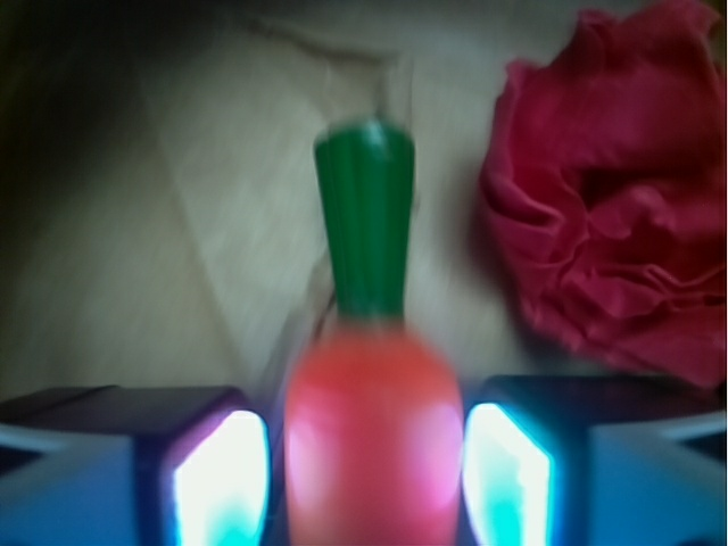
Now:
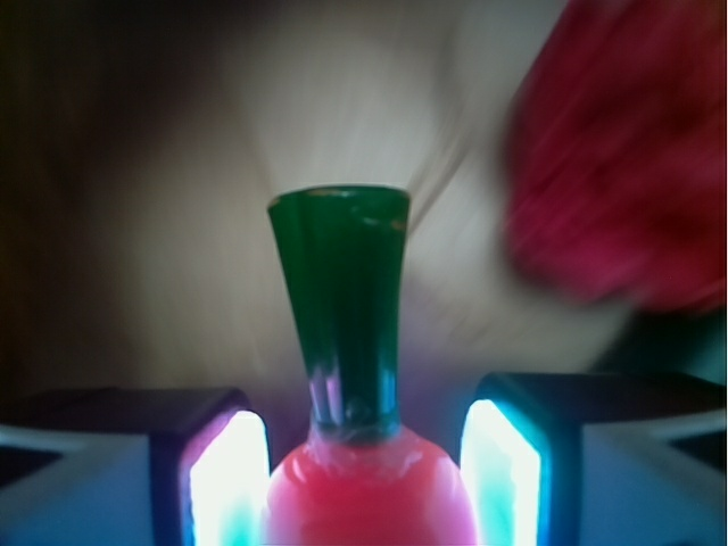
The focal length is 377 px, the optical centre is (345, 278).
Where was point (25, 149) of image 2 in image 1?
out of view
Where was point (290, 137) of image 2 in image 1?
[209, 174]
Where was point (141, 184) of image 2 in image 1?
[41, 225]
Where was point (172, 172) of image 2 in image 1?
[75, 212]
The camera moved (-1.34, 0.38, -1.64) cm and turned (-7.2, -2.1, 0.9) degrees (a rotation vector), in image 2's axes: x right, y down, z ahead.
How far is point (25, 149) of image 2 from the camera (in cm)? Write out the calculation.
In image 1: out of view, so can't triangulate
Estimated depth ≈ 10.6 cm
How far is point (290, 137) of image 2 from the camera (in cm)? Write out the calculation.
In image 1: (209, 174)
Lens distortion: small
Corrected for the turn = (209, 174) rotated by (7.2, 2.1, -0.9) degrees = (217, 125)
Parallax in x = 217 − 290 = -73 px
Pixels from centre = 217 − 345 = -128 px
Depth = (focal length × move right − pixels from centre × move ahead) / parallax = (377 × (-1.34) − (-128) × (-1.64)) / (-73) = (-505.18 − 209.92) / (-73) = -715.1 / (-73) = 9.8 cm
